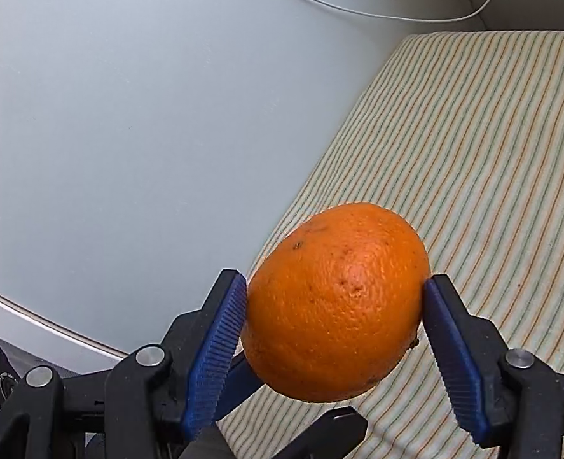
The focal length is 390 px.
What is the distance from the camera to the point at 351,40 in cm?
35.5

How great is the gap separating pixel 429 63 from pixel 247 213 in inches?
8.57

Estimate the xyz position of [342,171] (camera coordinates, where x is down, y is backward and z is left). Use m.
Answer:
(-0.050, -0.336, -0.052)

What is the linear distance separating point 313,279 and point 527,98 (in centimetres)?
21.4

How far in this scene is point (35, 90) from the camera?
250 mm

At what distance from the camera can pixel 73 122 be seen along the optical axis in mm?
273

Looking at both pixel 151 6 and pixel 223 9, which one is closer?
pixel 151 6

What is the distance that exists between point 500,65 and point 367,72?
0.155 metres

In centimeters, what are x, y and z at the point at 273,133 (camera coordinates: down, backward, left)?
(-8.8, -35.2, 0.8)

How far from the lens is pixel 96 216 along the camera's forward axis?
0.305 m

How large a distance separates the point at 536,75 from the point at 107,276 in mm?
381

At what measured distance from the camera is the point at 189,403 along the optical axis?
7.4 cm

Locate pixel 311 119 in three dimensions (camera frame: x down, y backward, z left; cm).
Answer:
(-10.5, -36.4, -2.7)

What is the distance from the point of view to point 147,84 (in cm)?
29.0

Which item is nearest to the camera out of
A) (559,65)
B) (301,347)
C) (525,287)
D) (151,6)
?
(301,347)

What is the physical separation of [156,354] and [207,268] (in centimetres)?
28.5

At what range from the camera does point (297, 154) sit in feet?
1.212

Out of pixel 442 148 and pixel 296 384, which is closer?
pixel 296 384

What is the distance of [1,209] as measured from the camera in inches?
10.45

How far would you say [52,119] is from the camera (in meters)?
0.265

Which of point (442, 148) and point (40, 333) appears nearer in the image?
point (442, 148)

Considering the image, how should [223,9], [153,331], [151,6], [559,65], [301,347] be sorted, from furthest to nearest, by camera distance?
[153,331] > [223,9] > [151,6] > [559,65] > [301,347]

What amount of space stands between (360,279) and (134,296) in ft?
0.945
